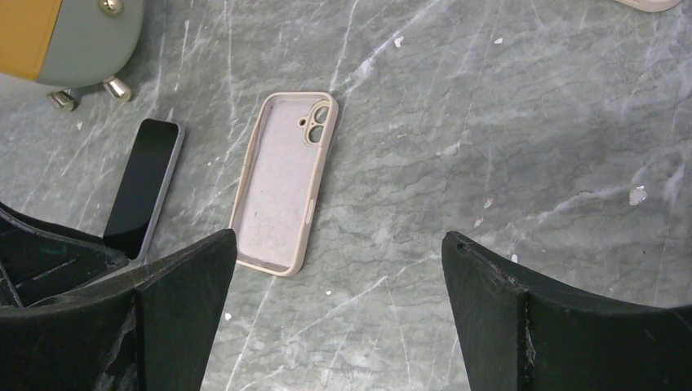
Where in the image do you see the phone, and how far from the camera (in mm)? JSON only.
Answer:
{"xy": [145, 183], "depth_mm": 366}

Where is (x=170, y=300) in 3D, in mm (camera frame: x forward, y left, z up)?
(95, 49, -29)

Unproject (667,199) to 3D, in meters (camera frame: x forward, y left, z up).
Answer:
(0.190, -0.172, -0.003)

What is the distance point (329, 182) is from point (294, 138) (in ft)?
0.17

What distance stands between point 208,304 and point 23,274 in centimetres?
24.4

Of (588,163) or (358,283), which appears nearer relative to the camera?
(588,163)

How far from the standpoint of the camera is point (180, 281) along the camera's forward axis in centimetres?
10.2

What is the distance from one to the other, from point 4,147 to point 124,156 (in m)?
0.31

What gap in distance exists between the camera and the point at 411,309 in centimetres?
23.4

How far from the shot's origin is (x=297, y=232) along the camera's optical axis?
280mm

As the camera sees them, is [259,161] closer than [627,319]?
No

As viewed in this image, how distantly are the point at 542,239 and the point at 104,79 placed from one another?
1.492 ft

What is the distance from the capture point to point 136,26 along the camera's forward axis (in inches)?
16.12

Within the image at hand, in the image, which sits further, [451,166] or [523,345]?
[451,166]

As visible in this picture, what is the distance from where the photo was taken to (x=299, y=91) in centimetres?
31.6

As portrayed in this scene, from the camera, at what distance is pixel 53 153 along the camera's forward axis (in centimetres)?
47.8

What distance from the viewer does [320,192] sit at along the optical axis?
0.28m

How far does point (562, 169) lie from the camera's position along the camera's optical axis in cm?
21.5
